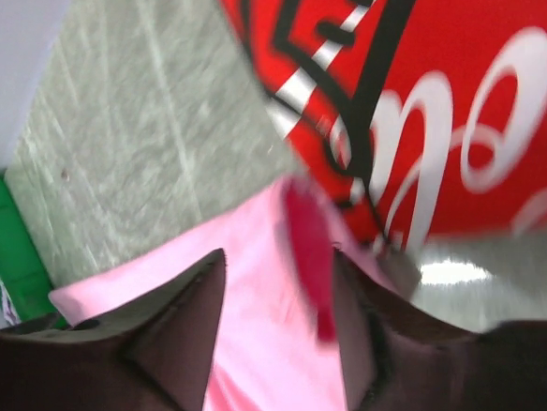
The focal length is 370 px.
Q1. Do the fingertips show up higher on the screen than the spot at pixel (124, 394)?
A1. Yes.

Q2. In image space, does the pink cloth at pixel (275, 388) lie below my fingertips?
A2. Yes.

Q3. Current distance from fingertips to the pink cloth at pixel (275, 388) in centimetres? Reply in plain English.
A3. Distance from the fingertips to the pink cloth: 13.7 centimetres.

